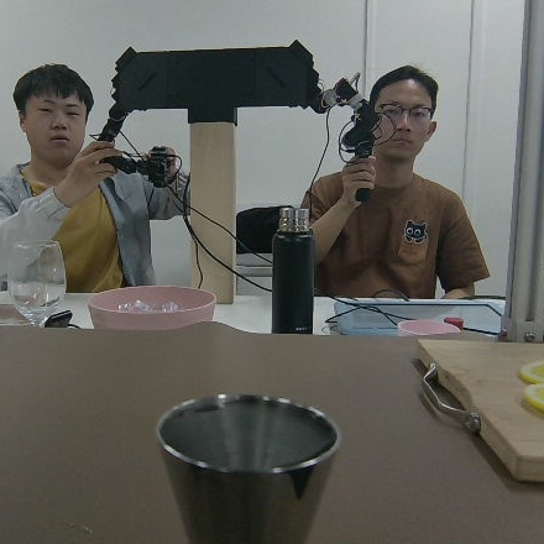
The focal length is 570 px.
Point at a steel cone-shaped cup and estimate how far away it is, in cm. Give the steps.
Position in the image: (271, 481)
Edges: (167, 469), (328, 469)
Apparent size = 328 - 167 = 161 px
True size ≈ 4.1 cm
Depth = focal length × true size / apparent size = 570 × 4.1 / 161 = 14.5 cm
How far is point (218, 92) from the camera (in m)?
1.209
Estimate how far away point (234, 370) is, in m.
0.531
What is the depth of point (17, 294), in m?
0.757
